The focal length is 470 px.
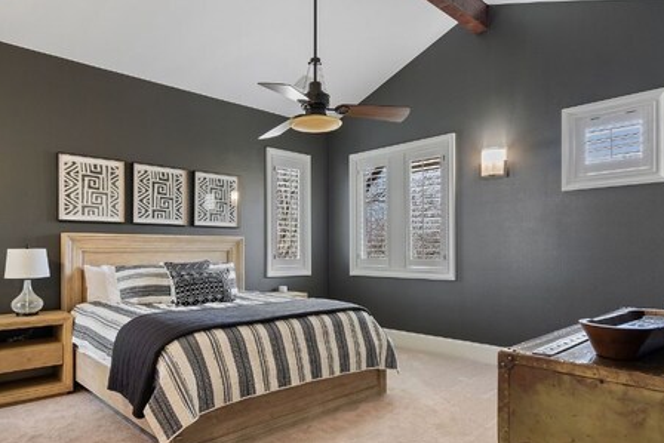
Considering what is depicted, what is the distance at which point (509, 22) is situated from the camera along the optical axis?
4.75 meters

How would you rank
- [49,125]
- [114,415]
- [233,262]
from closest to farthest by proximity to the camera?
[114,415]
[49,125]
[233,262]

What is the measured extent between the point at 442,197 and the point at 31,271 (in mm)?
3959

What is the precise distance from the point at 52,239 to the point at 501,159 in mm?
4181

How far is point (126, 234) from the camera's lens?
4.26 meters

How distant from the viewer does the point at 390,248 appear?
5.62 metres

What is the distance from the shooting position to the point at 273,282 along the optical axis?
221 inches

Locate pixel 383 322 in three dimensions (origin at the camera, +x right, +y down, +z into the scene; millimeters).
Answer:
(598, 1229, 5650)

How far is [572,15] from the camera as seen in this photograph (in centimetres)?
436

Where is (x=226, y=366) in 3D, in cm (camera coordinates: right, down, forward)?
(-61, 84, 258)

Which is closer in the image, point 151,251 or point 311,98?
point 311,98

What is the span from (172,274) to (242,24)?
2.34m

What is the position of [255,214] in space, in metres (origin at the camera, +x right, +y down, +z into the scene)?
(-0.92, -0.08, 5.50)

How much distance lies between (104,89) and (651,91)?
459 centimetres

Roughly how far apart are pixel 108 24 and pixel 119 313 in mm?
2398

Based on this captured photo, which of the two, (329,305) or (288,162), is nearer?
(329,305)

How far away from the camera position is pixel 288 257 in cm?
583

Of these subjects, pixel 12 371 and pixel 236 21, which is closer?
pixel 12 371

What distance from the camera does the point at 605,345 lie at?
117 cm

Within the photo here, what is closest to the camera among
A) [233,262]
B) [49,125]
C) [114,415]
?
[114,415]

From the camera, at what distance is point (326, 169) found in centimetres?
635

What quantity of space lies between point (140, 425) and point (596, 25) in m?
4.67

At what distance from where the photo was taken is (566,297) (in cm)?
429
